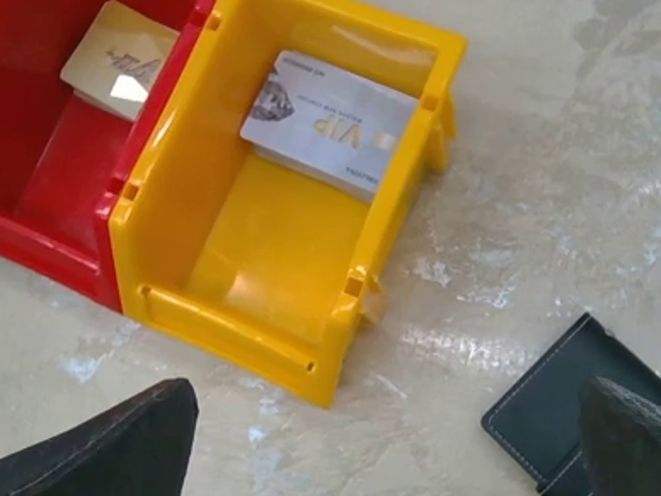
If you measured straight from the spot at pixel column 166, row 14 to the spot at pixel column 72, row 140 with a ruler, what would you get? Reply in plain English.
approx 9 cm
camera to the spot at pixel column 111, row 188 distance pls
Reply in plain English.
It's roughly 32 cm from the lens.
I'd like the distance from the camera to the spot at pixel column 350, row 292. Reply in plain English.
Approximately 28 cm.
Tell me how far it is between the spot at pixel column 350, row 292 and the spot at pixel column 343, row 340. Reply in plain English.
Just about 2 cm.
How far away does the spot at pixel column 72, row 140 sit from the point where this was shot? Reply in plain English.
About 42 cm from the camera.
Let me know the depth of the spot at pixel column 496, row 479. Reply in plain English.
Estimated at 32 cm.
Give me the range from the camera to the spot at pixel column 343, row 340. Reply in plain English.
The depth is 29 cm.
